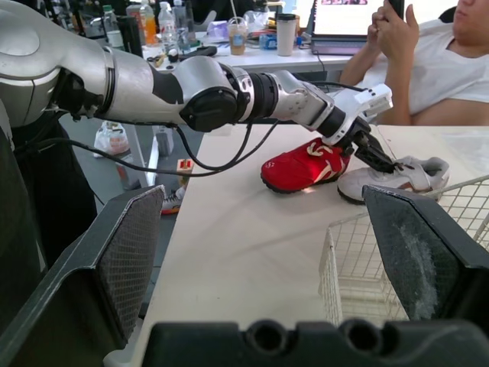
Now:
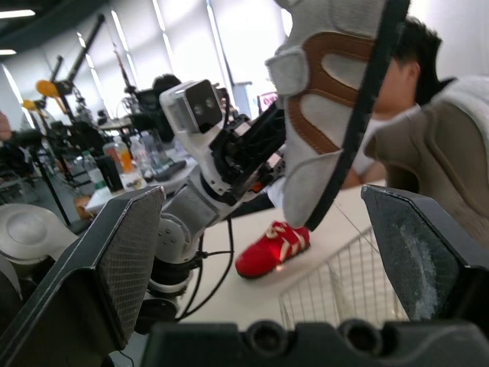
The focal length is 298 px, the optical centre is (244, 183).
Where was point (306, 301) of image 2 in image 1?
[337, 233]
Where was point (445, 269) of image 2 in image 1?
on the gripper
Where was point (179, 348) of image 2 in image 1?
on the gripper
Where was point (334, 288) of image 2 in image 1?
hidden
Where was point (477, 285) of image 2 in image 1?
on the gripper
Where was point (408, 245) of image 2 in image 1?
on the gripper
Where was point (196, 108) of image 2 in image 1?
out of view
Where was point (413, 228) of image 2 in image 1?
on the gripper
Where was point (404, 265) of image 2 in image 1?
on the gripper
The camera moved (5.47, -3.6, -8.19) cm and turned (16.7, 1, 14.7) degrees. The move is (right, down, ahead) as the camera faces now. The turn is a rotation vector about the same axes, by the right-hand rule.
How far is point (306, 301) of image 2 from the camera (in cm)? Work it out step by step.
Same point in image 1: (337, 233)
Lens distortion: small
Corrected for the turn = (337, 233) rotated by (-16.7, -1, -14.7) degrees = (361, 300)
Disparity in x = 361 - 306 = 55 px
Pixels from centre = 361 - 244 = 117 px
Depth = (focal length * move right - pixels from centre * move ahead) / disparity = (298 * 5.47 - 117 * (-8.19)) / 55 = (1630.06 - (-958.23)) / 55 = 2588.29 / 55 = 47.1 cm
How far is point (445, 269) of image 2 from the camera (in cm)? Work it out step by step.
Same point in image 1: it moves with the camera, so can't triangulate
Depth by eye ≈ 6.2 cm
